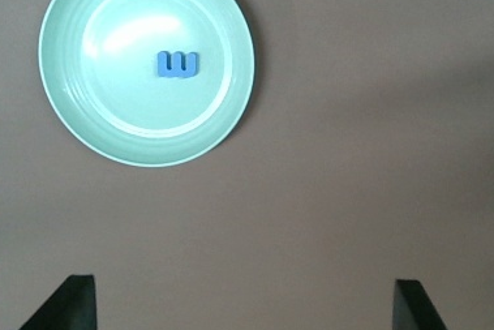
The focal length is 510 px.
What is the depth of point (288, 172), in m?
0.51
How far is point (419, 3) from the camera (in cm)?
47.1
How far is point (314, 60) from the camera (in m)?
0.48
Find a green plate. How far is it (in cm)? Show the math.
Position in the image: (146, 59)
Edges: (39, 58), (253, 58)
Span in pixels = 253 - 39 = 214 px
Physical span ≈ 19.8 cm
Depth = focal length · physical span / span in pixels = 510 · 19.8 / 214 = 47.2 cm
